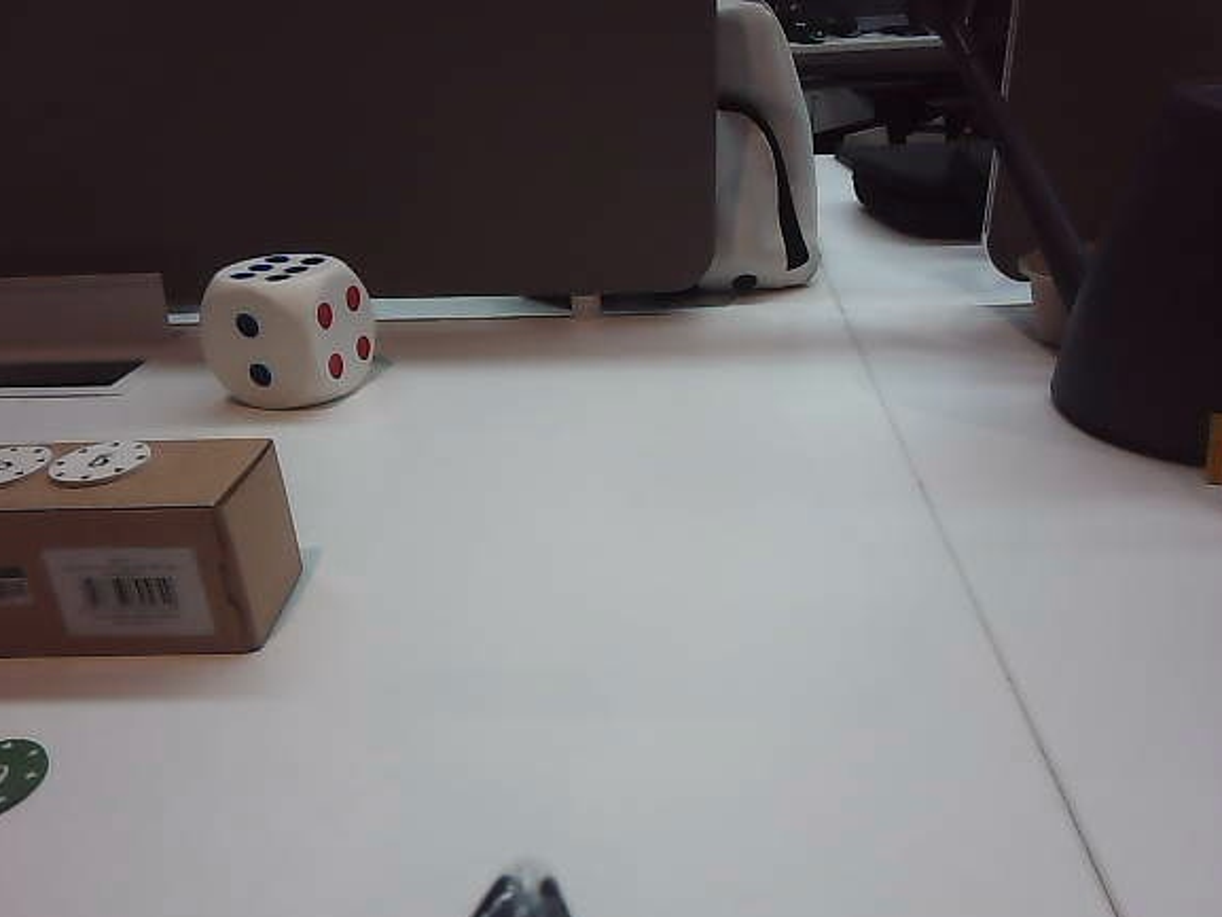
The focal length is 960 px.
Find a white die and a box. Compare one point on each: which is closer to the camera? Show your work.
White die: pixel (286, 318), depth ~ 58.8 cm
Box: pixel (168, 560), depth ~ 37.2 cm
Compare the depths: 37.2 < 58.8
Closer: box
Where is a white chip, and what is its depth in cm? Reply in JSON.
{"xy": [98, 464], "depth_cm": 39.1}
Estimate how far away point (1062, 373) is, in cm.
56.5
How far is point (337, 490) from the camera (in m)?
0.518
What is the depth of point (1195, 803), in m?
0.300
